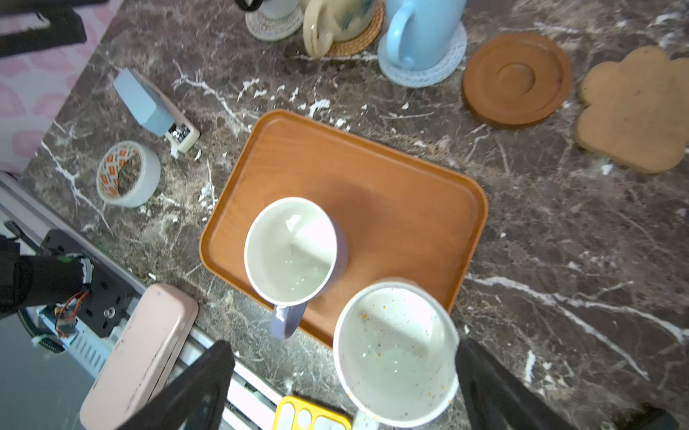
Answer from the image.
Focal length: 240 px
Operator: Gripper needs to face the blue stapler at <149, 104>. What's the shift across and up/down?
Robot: The offset is 24.6 cm left and 6.7 cm up.
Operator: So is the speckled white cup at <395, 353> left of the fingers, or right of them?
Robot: Should be right.
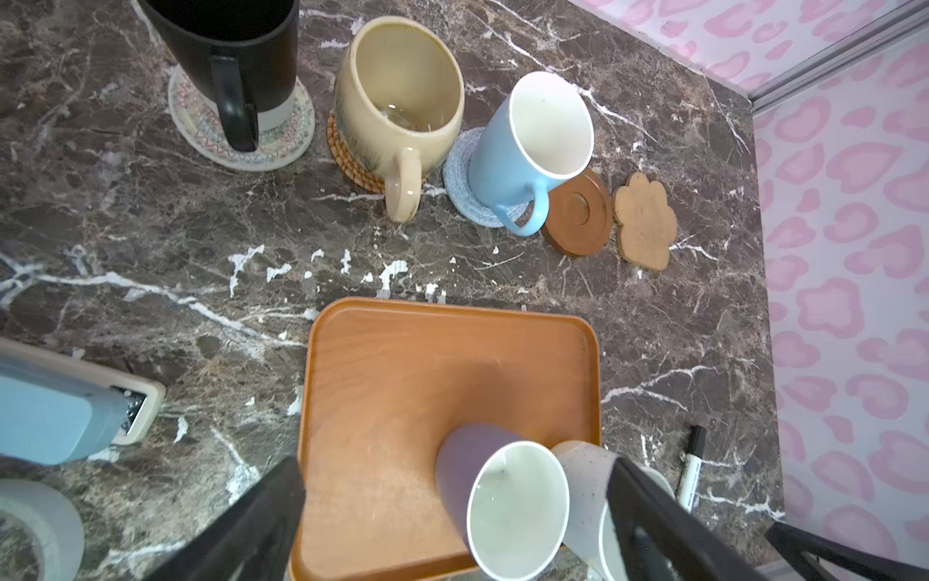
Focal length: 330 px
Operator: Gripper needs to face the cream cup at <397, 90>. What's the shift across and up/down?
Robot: The offset is 4.5 cm left and 10.6 cm up.
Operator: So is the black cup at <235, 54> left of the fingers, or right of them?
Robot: Should be left.
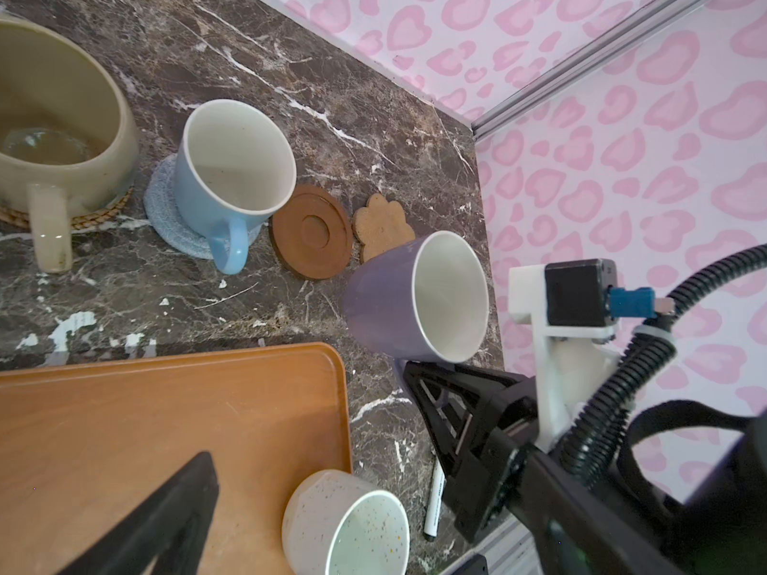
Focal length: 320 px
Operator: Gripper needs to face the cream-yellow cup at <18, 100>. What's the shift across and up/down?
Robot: The offset is 23.7 cm left and 9.6 cm up.
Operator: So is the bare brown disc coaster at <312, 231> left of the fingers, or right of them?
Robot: Should be left.
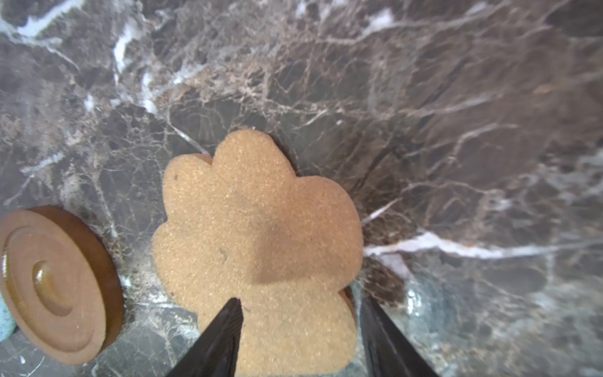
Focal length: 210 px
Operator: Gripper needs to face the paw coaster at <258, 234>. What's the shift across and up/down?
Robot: The offset is 1.9 cm left and 2.4 cm up.
